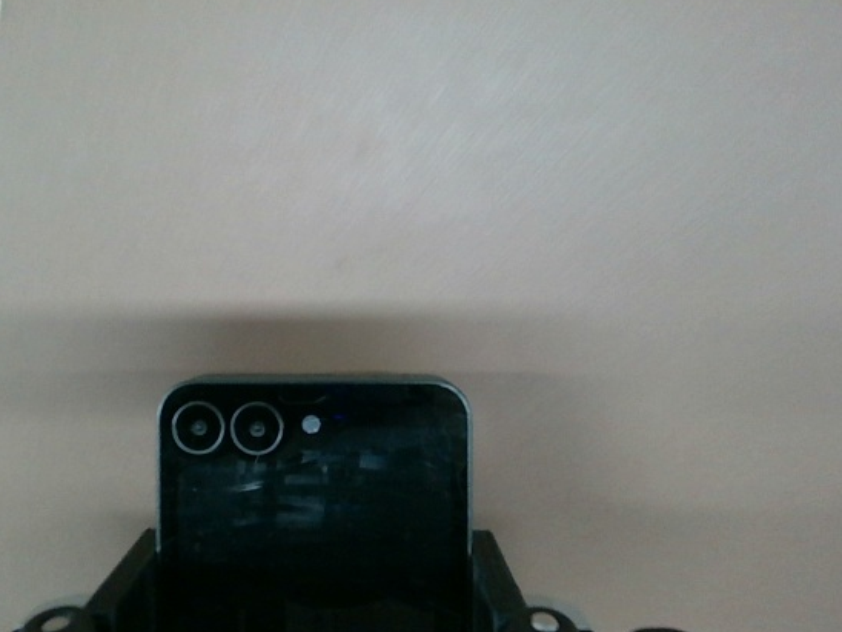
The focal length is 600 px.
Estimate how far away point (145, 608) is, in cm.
13.4
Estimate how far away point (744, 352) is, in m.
0.177
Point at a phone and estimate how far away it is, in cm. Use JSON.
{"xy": [314, 538], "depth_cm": 13.4}
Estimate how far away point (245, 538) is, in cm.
13.5
